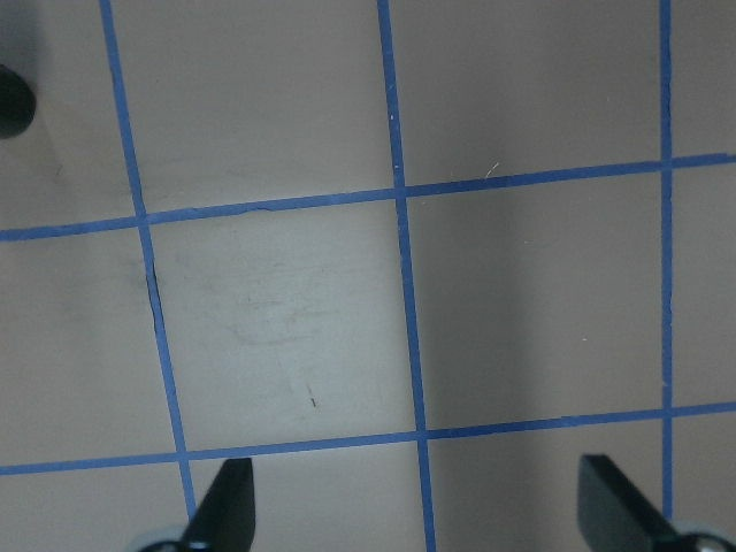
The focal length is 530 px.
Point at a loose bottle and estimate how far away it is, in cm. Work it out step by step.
Position in the image: (13, 97)
Edges: (18, 74), (18, 135)
Apparent span = 135 - 74 = 61 px
Real span ≈ 5.3 cm
Depth = focal length × real span / apparent span = 530 × 5.3 / 61 = 46.0 cm
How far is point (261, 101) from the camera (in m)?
0.475
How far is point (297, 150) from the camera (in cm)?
48.2
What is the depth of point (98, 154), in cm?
48.6
